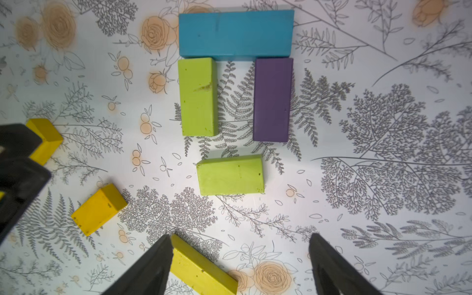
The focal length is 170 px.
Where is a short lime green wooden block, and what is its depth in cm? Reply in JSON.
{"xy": [231, 176], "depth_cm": 14.7}
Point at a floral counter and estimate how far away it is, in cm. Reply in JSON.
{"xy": [383, 191], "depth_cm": 14.3}
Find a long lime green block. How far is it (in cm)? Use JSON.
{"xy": [198, 98], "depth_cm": 13.9}
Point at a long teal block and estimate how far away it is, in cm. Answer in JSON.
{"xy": [236, 34], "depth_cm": 12.6}
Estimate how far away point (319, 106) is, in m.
0.139
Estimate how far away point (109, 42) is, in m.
0.158
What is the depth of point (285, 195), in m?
0.158
